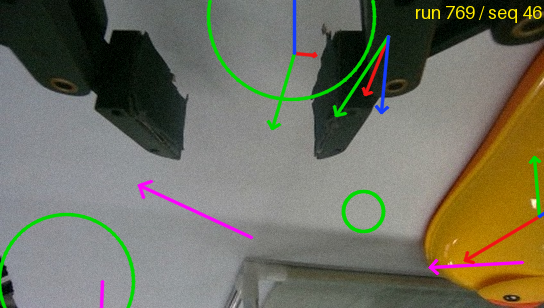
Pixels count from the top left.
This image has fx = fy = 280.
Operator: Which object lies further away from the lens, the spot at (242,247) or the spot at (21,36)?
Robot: the spot at (242,247)
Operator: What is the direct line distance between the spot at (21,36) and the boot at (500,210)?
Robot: 22.2 cm
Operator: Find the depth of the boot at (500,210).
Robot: 16.5 cm
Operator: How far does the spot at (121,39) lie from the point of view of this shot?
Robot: 7.2 cm
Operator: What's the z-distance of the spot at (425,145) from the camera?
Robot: 16.2 cm
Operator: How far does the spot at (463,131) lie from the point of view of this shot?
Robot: 15.8 cm
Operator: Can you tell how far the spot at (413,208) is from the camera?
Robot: 19.2 cm
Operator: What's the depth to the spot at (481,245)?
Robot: 17.8 cm
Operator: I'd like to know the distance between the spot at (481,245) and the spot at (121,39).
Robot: 22.2 cm
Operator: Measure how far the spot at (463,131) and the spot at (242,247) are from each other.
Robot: 15.9 cm
